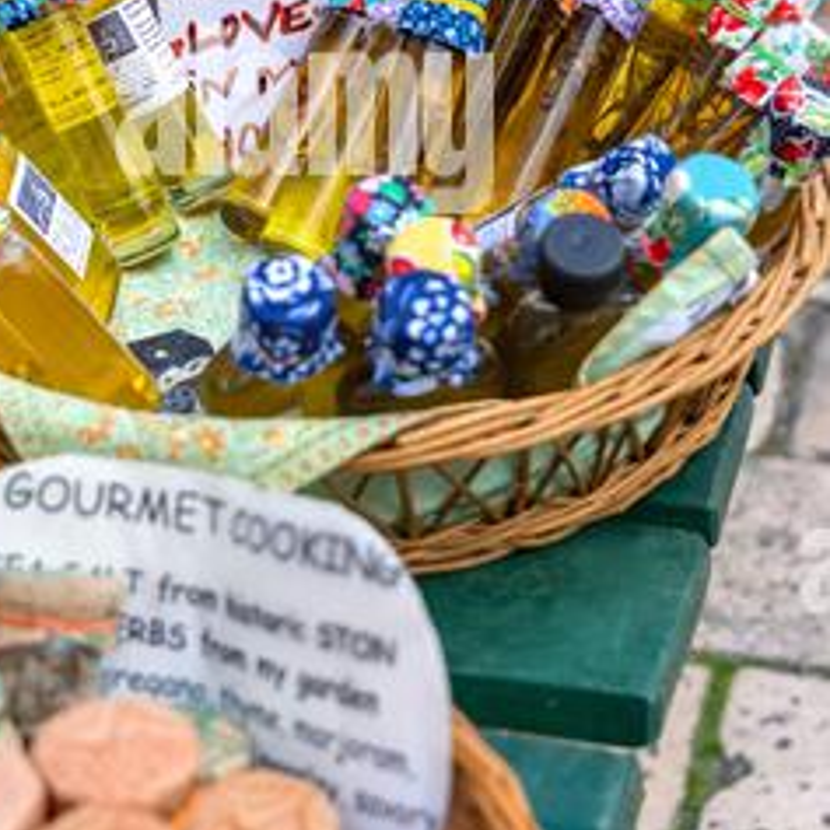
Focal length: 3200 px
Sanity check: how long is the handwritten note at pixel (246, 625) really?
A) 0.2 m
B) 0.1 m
A) 0.2 m
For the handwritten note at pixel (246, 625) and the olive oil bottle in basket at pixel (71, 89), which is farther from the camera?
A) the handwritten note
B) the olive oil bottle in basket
B) the olive oil bottle in basket
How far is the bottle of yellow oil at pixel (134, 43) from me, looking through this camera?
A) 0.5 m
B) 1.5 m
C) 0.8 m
B) 1.5 m
